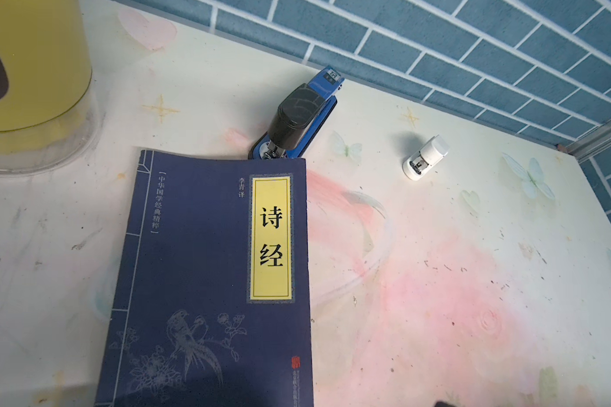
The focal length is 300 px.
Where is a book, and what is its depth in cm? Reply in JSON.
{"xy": [207, 355], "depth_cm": 19.1}
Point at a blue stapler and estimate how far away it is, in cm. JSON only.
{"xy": [303, 110], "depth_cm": 24.2}
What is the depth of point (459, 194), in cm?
38.4
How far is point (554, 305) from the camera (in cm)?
37.7
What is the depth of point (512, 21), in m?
0.375
